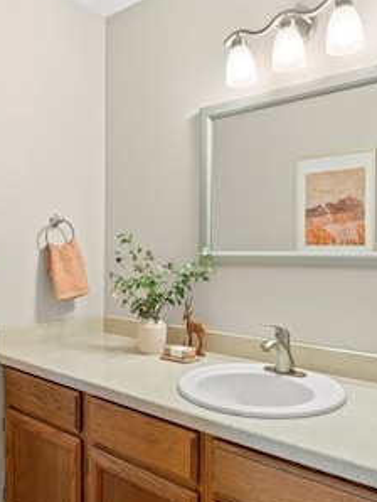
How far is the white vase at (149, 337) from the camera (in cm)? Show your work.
Edge pixels: (151, 319), (151, 355)
Physical span ~ 14.4 cm
Span in the image = 355 - 319 = 36 px
Focal length ~ 460 px
Depth = focal length * physical span / span in the image = 460 * 14.4 / 36 = 184.0 cm
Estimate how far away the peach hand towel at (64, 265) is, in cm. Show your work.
Edge pixels: (62, 242), (72, 299)
Physical span ~ 26.3 cm
Span in the image = sqrt((72 - 62)**2 + (299 - 242)**2) = 58 px
Depth = focal length * physical span / span in the image = 460 * 26.3 / 58 = 208.6 cm
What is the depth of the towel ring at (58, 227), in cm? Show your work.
Edge pixels: (37, 235), (75, 235)
Physical span ~ 17.7 cm
Span in the image = 75 - 37 = 38 px
Depth = focal length * physical span / span in the image = 460 * 17.7 / 38 = 214.3 cm
